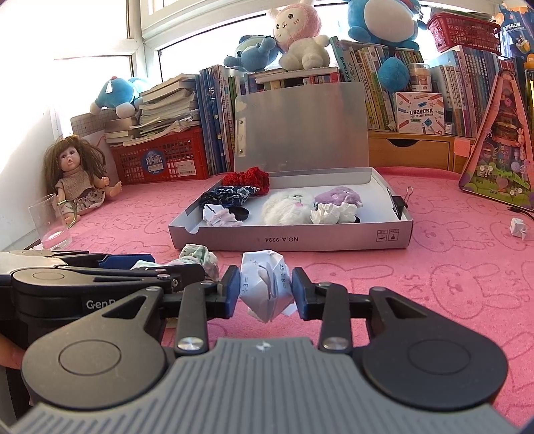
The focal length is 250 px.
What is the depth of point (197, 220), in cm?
37.7
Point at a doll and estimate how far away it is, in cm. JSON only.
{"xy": [78, 177], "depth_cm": 53.7}
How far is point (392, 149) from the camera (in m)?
0.492
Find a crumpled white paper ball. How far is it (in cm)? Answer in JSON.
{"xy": [267, 284], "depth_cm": 12.3}
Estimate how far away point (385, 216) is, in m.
0.316
